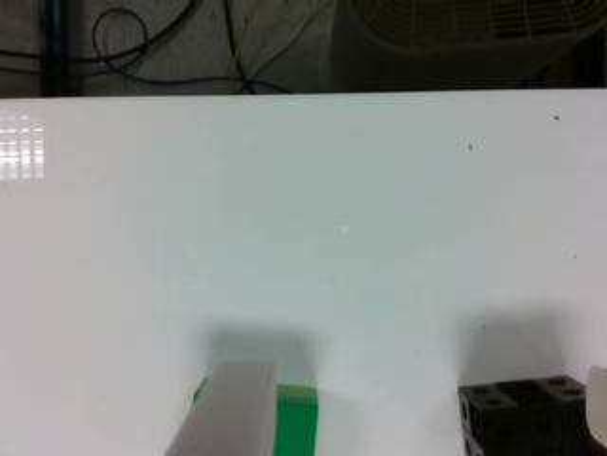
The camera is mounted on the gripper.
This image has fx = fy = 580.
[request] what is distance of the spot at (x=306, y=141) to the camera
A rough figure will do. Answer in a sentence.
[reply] The spot at (x=306, y=141) sits about 31 cm away.
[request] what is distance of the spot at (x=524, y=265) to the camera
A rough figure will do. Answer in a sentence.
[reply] The spot at (x=524, y=265) sits about 30 cm away.
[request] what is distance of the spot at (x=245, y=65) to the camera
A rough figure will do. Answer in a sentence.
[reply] The spot at (x=245, y=65) sits about 122 cm away.
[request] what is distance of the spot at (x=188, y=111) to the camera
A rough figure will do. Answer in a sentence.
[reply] The spot at (x=188, y=111) sits about 31 cm away.
